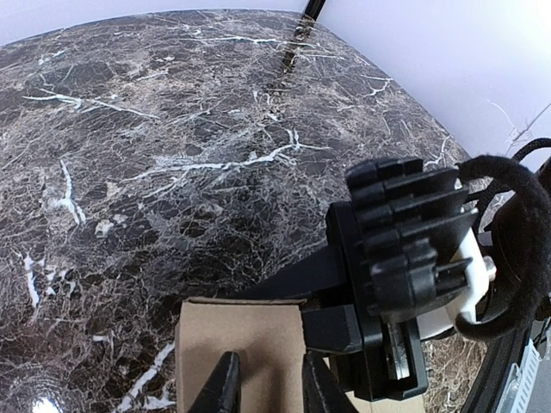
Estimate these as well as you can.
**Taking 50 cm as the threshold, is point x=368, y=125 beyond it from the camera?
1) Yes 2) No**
2)

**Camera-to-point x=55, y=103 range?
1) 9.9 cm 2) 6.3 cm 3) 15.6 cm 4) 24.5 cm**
4)

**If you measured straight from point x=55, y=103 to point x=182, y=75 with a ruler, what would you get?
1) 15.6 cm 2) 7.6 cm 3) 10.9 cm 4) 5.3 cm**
1)

